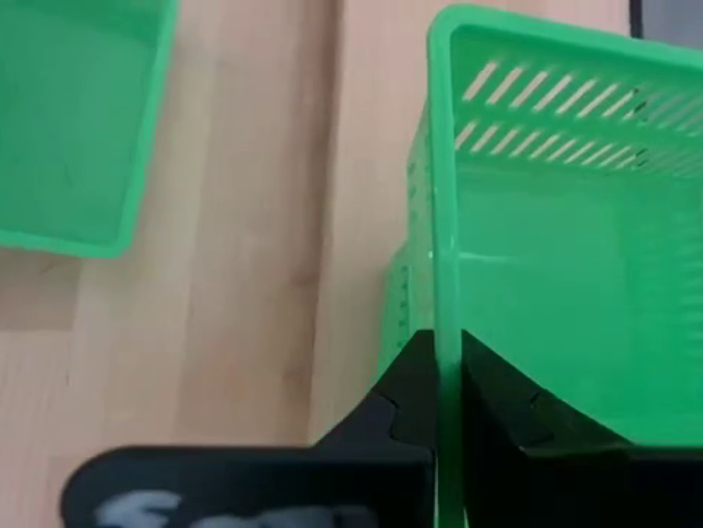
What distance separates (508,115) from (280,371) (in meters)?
0.16

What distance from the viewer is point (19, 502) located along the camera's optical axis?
0.20 meters

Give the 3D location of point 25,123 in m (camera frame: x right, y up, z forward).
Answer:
(-0.141, 0.061, 0.217)

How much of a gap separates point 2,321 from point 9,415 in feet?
0.12

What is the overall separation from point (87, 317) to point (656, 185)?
0.25m

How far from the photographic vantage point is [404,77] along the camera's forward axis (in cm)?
23.7

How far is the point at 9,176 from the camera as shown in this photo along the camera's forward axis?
0.695 ft

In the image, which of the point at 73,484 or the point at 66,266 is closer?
the point at 73,484

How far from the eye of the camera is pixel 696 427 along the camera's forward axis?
6.85 inches

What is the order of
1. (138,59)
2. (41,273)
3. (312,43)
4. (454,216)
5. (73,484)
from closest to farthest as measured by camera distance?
(73,484) → (454,216) → (41,273) → (138,59) → (312,43)

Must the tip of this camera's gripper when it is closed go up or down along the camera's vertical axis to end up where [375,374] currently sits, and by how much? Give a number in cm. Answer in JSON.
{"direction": "down", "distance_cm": 2.9}

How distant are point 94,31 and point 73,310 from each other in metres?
0.13

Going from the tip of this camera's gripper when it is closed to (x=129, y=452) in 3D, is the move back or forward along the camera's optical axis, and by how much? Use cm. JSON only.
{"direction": "back", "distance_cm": 7.2}

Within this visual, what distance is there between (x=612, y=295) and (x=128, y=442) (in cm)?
21.5

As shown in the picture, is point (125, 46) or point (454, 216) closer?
point (454, 216)

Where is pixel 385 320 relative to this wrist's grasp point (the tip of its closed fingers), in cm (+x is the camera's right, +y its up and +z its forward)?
(-0.4, -0.6, 10.0)

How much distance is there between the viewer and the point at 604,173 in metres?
0.19

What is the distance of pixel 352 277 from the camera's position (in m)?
0.21

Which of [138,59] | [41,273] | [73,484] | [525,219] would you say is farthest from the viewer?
[138,59]

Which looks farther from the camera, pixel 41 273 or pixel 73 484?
pixel 41 273

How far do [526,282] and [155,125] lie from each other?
0.608 feet

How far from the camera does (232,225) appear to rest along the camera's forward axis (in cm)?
24.0

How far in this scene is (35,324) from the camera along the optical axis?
208 mm

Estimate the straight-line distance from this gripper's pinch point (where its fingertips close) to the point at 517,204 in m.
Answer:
0.10

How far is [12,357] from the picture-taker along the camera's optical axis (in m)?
0.20

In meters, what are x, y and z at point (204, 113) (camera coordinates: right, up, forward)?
(-0.073, 0.075, 0.243)

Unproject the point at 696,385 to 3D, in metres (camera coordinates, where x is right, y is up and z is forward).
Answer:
(0.145, -0.051, 0.186)
